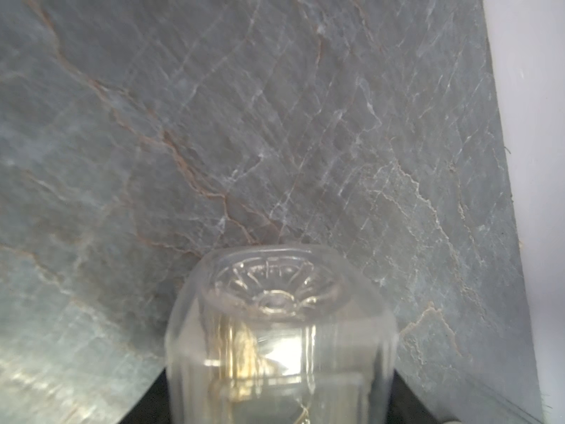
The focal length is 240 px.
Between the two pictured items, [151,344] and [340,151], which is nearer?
[151,344]

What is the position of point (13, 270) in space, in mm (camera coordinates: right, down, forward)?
(-83, 17, 70)

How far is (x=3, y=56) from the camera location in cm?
6.3

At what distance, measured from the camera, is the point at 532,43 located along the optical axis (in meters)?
0.183

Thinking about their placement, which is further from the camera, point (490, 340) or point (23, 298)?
point (490, 340)

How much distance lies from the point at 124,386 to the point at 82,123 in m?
0.091

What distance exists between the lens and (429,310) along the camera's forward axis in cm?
19.2

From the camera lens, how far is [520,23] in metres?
0.179

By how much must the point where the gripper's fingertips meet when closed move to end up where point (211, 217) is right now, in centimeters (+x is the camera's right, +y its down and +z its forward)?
(-2.5, -4.8, 0.3)

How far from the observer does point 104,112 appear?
0.075 meters

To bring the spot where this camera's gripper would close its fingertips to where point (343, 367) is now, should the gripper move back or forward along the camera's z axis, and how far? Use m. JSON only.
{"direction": "back", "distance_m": 0.018}

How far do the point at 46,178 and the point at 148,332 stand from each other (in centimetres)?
6.2

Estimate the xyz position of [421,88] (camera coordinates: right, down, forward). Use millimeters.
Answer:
(84, -70, 147)

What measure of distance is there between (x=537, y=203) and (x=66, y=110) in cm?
36.9

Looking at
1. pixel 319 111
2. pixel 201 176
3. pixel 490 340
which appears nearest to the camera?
pixel 201 176

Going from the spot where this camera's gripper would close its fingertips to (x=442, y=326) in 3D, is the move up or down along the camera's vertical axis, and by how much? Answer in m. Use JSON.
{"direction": "down", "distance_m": 0.039}

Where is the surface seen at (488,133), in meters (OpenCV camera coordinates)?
(0.161, -0.058, 0.193)

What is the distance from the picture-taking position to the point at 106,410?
0.293 feet

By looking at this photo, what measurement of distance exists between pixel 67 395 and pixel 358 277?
0.140 meters

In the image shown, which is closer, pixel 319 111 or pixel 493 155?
pixel 319 111

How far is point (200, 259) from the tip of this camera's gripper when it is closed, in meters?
0.043

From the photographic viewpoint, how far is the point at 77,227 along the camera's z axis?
76 mm

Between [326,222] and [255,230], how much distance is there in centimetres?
4.1

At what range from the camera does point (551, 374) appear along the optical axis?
393 millimetres

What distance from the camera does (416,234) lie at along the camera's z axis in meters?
0.167

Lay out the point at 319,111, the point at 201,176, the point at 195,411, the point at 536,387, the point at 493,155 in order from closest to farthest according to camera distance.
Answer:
the point at 195,411 < the point at 201,176 < the point at 319,111 < the point at 493,155 < the point at 536,387

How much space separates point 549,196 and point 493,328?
0.443ft
